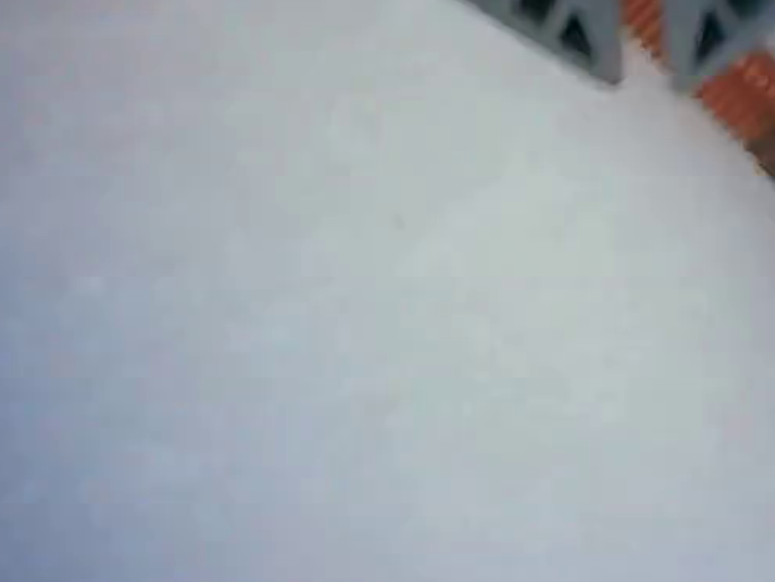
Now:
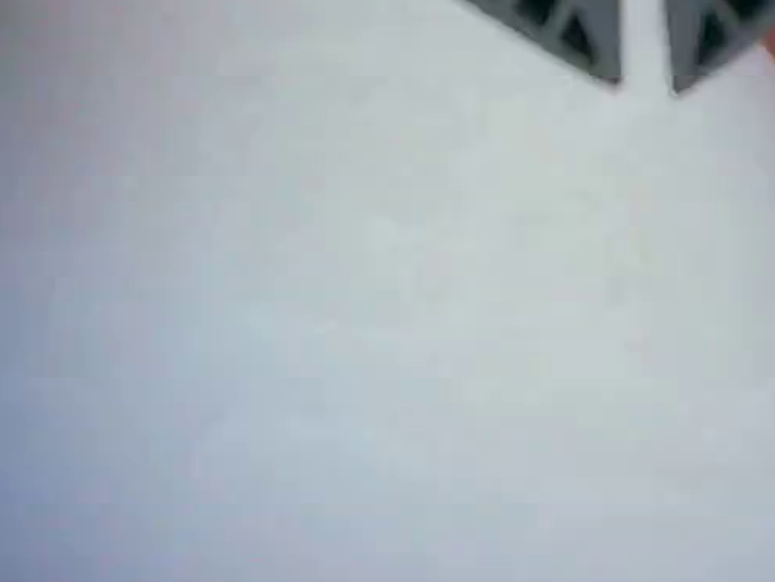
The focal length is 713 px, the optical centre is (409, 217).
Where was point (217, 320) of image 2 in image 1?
[210, 365]
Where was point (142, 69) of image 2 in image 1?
[51, 48]
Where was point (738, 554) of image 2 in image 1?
out of view
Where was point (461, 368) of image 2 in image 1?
[607, 360]
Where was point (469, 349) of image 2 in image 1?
[610, 328]
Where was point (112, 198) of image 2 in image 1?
[28, 222]
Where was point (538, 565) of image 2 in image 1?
out of view
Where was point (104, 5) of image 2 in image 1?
out of view
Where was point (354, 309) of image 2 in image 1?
[416, 303]
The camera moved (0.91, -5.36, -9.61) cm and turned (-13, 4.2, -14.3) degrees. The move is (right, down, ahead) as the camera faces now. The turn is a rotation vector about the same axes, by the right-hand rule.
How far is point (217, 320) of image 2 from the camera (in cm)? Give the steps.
Match in image 1: (210, 365)
Lens distortion: small
Without the rotation = (210, 365) rotated by (13, -4.2, 14.3) degrees = (145, 144)
Disparity in y = 144 - 320 = -176 px
Pixels from centre = 144 - 217 = -73 px
Depth = (focal length * move down - pixels from centre * move ahead) / disparity = (713 * (-5.36) - (-73) * (-9.61)) / (-176) = (-3821.68 - 701.53) / (-176) = -4523.21 / (-176) = 25.7 cm
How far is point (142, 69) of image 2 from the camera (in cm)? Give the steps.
Match in image 1: (51, 48)
Lens distortion: small
Without the rotation = (51, 48) rotated by (13, -4.2, 14.3) degrees = (25, -253)
Disparity in y = -253 - 69 = -322 px
Pixels from centre = -253 - 217 = -470 px
Depth = (focal length * move down - pixels from centre * move ahead) / disparity = (713 * (-5.36) - (-470) * (-9.61)) / (-322) = (-3821.68 - 4516.7) / (-322) = -8338.38 / (-322) = 25.9 cm
